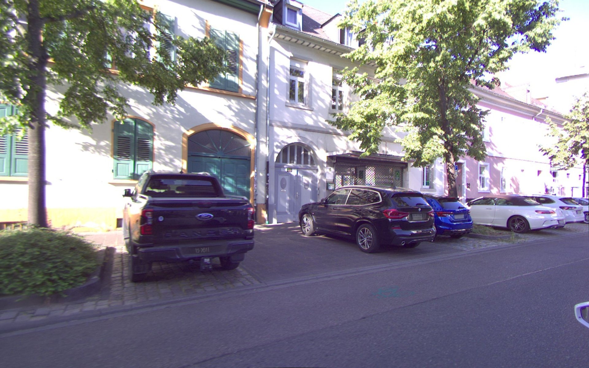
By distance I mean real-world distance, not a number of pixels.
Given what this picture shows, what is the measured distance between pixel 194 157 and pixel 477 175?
67.2 feet

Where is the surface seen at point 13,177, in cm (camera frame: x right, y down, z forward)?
(-834, -25, 889)

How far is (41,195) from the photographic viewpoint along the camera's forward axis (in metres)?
5.51

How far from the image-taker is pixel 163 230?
14.0ft

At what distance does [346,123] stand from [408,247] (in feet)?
17.5

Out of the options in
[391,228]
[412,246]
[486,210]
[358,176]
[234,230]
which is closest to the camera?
[234,230]

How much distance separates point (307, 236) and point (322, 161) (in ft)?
19.2

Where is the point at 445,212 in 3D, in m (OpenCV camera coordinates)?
(4.60, 0.78, 9.34)

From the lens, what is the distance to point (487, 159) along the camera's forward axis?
73.2 feet

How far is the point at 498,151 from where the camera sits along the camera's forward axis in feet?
75.7

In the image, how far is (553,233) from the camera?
1156 cm

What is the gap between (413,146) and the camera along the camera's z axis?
32.7 ft

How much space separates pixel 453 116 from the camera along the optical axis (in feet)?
35.1

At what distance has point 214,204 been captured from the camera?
4.77m

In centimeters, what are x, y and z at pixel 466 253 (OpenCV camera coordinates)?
(441, 167, 784)

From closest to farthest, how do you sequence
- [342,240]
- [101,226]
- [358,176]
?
1. [342,240]
2. [101,226]
3. [358,176]

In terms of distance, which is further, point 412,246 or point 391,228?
point 412,246

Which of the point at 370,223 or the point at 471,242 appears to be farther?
the point at 471,242

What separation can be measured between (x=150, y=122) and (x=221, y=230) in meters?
7.78

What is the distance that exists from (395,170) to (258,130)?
8.66 meters

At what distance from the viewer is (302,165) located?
566 inches

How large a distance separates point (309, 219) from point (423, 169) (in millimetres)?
11893

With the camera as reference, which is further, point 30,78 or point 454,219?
point 454,219
